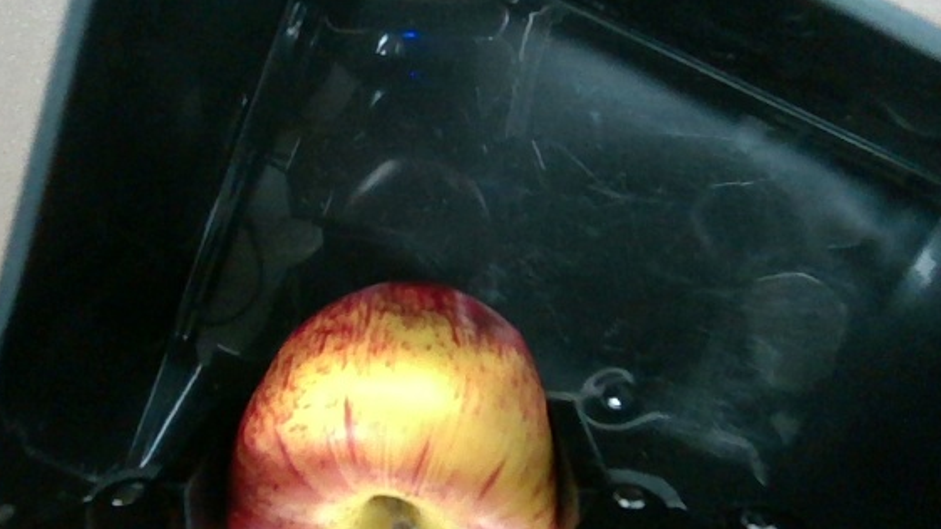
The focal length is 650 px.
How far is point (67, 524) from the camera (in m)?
0.105
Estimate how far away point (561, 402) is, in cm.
15.7
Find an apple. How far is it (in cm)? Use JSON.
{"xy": [390, 456], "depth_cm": 12.2}
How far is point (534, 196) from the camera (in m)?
0.207
